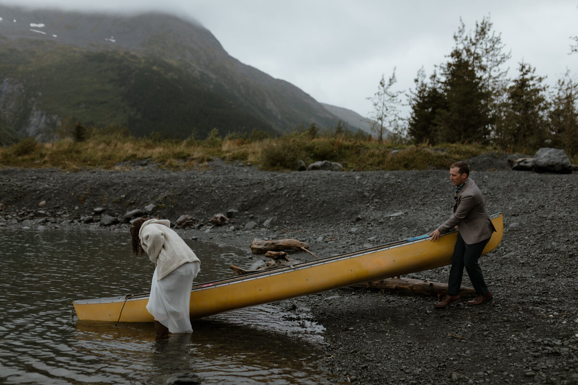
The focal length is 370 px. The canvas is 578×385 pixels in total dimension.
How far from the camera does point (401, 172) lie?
14766 millimetres

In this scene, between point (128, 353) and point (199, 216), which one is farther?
point (199, 216)

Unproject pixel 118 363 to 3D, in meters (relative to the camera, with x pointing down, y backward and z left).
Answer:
(1.92, -4.16, 1.90)

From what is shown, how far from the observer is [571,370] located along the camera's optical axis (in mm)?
3457

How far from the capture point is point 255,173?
676 inches

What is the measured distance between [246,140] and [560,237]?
1897 cm

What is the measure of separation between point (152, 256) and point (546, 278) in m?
5.80

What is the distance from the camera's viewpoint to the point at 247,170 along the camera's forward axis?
58.6 feet

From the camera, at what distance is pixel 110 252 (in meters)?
10.0

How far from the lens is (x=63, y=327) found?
5.16m

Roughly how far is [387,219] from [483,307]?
20.2 feet

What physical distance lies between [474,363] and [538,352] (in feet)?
2.12

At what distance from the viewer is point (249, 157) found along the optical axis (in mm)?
19672

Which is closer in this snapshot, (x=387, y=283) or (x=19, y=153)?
(x=387, y=283)

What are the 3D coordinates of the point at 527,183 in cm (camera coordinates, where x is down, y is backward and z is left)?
(-28, -1157, -740)

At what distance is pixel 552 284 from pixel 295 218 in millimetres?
8407

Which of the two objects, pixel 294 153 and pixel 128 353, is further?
pixel 294 153

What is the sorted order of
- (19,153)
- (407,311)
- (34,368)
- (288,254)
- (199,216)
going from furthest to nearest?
(19,153) → (199,216) → (288,254) → (407,311) → (34,368)

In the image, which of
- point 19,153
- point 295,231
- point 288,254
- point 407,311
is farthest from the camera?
point 19,153

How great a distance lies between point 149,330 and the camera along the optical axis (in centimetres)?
527

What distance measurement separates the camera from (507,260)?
270 inches

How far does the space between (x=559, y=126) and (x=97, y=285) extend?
941 inches

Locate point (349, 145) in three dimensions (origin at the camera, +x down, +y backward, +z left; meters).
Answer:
(-2.51, -19.69, -3.20)
